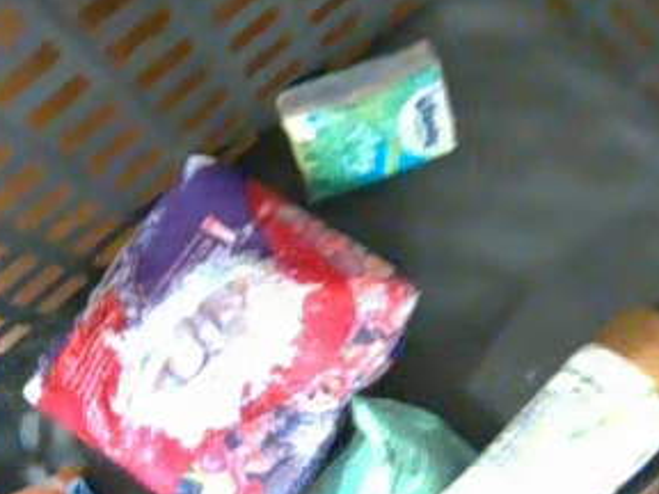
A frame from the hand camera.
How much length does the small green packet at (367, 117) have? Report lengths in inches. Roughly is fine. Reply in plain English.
Judging from the image, the small green packet at (367, 117) is about 3 inches long.

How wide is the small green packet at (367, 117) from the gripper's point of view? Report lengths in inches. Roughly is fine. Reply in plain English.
Edge to edge, the small green packet at (367, 117) spans 2 inches.

